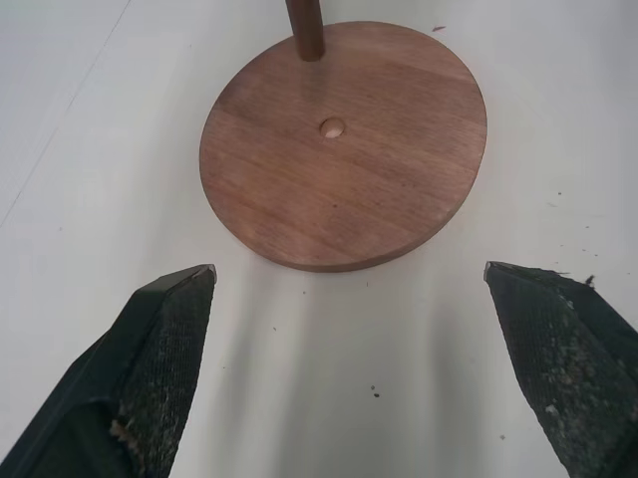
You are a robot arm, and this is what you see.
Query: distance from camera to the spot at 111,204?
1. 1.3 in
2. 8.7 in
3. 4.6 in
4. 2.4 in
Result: 2
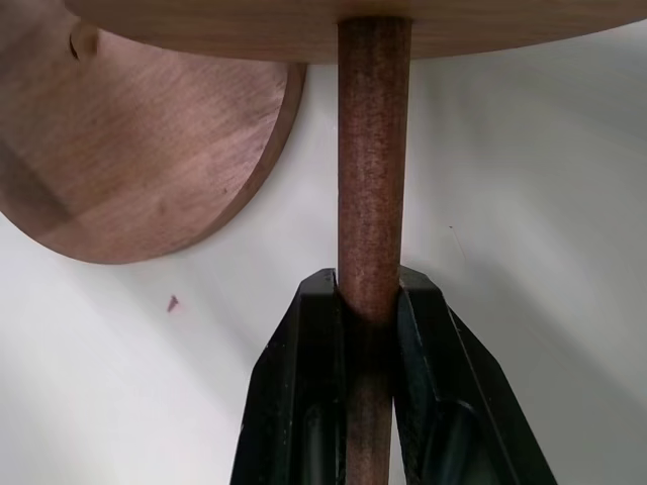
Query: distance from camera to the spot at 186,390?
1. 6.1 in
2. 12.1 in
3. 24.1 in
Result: 1
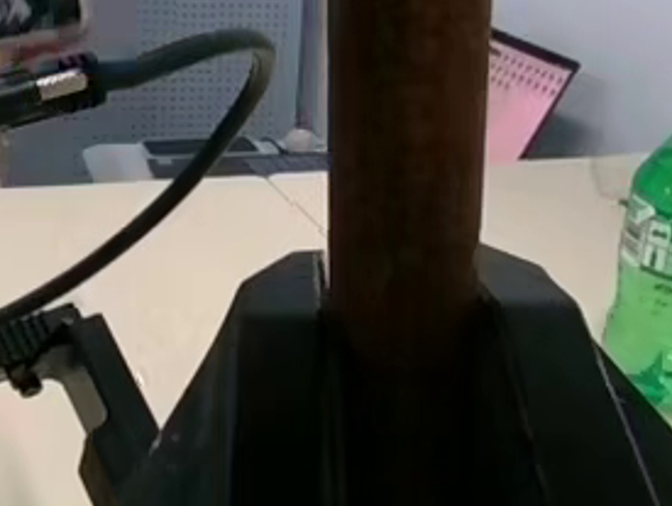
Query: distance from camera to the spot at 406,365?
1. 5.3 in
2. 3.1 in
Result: 2
